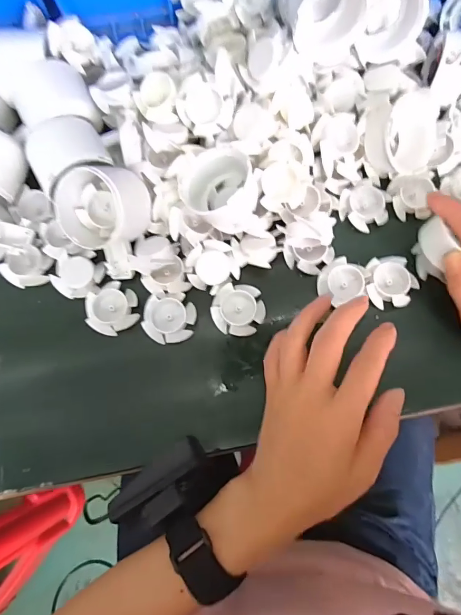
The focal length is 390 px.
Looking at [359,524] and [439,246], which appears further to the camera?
[359,524]

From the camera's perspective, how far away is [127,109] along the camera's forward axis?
0.308 metres

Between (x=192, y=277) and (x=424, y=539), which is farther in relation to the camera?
(x=424, y=539)

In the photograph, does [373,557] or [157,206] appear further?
[373,557]

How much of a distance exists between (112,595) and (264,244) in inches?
10.23

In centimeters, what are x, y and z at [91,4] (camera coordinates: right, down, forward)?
(-11.3, -24.7, 31.7)

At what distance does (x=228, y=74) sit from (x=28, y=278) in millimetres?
221

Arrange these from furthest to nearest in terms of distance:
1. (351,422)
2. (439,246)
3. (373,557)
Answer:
(373,557) → (439,246) → (351,422)

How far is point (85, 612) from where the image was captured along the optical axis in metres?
0.241

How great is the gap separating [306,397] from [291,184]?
0.161 m

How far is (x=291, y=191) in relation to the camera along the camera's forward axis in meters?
0.303

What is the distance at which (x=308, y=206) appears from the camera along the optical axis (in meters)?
0.314

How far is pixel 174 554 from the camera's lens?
0.244 meters

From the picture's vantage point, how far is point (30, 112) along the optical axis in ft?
1.041

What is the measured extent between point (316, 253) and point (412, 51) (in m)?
0.176

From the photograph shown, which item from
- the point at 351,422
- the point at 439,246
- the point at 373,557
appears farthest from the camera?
the point at 373,557

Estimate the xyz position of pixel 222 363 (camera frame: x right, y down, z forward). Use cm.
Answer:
(-0.7, 4.9, 34.2)

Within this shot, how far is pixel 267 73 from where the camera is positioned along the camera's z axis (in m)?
0.281

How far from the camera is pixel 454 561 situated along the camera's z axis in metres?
0.931

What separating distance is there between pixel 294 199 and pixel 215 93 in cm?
9.7

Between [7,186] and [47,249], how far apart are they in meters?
0.057

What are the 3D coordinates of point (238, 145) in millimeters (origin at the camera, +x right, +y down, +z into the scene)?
(6, -124, 298)

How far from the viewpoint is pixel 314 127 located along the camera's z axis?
301 mm
